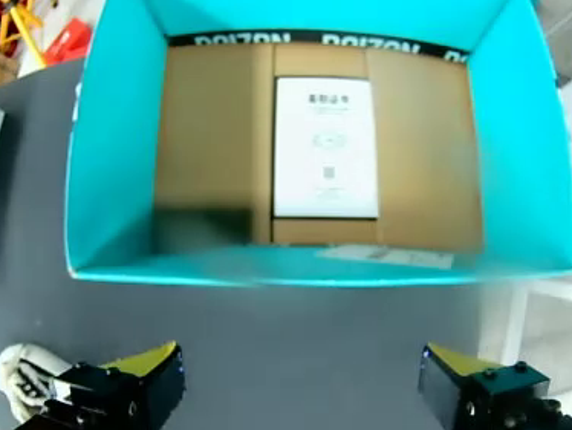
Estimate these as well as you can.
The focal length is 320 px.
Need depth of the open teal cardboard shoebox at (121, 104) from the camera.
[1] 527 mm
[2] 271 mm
2
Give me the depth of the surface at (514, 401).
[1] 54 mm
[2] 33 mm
1
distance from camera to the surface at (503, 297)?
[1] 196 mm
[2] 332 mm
2
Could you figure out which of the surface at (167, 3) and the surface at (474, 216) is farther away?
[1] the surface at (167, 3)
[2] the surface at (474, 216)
2
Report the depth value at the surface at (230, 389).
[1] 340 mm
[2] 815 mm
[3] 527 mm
1
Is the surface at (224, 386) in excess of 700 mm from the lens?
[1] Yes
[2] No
2
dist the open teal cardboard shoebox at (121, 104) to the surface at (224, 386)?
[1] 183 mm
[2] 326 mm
2
